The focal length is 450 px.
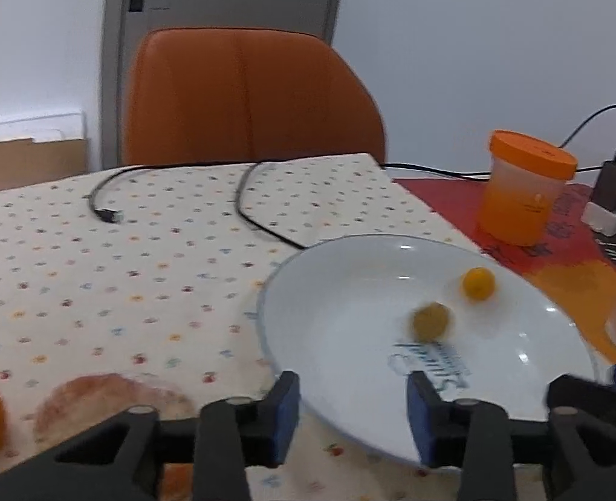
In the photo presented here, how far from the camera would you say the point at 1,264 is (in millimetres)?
308

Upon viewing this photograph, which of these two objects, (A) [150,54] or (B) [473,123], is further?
(B) [473,123]

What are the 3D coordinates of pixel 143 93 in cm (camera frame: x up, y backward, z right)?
(19.8, -52.0, -21.0)

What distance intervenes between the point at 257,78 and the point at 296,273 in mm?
500

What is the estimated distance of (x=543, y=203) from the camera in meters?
0.43

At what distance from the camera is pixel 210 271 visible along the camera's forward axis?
1.104 ft

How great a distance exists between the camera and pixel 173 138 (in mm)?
549

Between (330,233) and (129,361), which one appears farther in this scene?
(330,233)

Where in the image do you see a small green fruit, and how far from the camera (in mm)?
(430,322), 279 mm

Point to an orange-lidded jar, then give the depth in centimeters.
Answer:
(526, 192), 42.5 centimeters

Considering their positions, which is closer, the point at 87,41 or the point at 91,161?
the point at 87,41

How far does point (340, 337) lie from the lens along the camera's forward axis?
27.9 centimetres

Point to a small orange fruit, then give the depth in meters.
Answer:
[478, 283], 0.310 meters

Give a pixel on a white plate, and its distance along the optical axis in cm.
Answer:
[348, 307], 30.1 cm

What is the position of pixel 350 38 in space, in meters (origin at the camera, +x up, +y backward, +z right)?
(0.802, -1.566, 0.143)

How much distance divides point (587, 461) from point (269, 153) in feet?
2.29

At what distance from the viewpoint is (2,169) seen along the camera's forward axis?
4.349 feet

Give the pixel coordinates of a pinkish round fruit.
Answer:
(112,404)

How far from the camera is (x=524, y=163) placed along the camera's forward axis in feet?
1.34

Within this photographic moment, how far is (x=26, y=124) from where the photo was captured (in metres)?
1.36

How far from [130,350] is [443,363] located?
0.20 metres

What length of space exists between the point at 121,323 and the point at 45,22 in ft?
4.92

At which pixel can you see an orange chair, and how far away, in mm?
(251, 101), 691 mm
